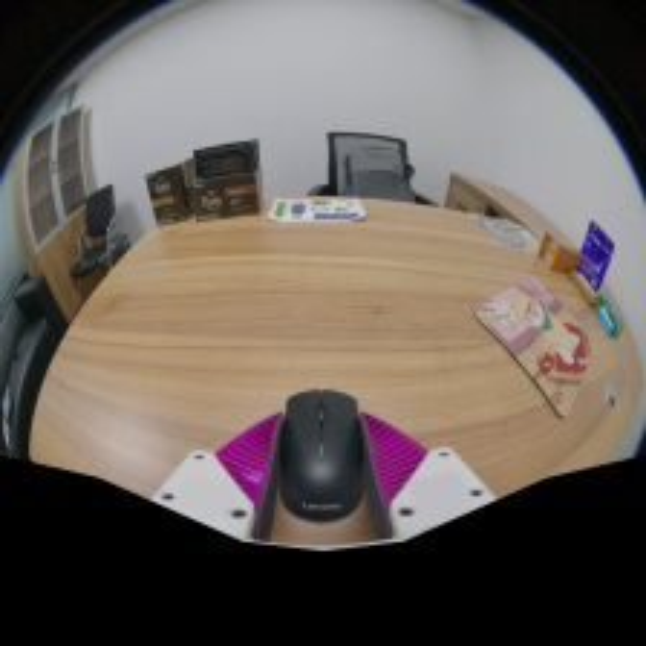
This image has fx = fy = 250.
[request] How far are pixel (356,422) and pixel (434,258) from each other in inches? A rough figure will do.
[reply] 13 inches.
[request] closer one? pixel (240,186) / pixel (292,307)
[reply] Pixel (292,307).
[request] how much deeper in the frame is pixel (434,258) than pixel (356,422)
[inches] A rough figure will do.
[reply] 9 inches.
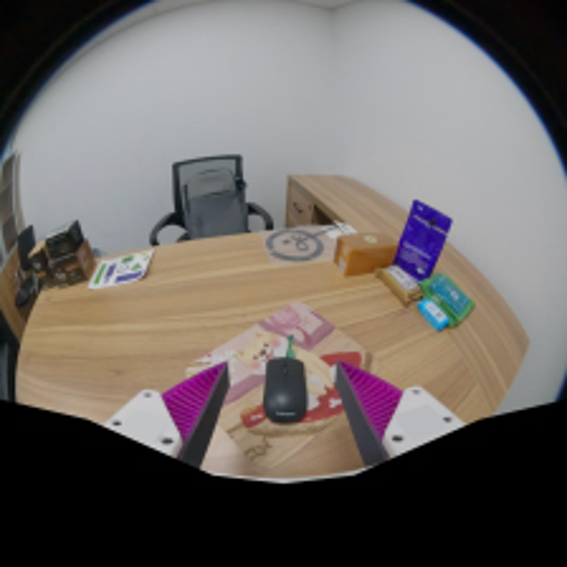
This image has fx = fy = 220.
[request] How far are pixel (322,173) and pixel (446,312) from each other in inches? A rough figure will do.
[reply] 62 inches.
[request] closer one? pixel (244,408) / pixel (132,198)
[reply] Pixel (244,408).
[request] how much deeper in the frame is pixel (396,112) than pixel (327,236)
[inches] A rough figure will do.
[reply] 6 inches.
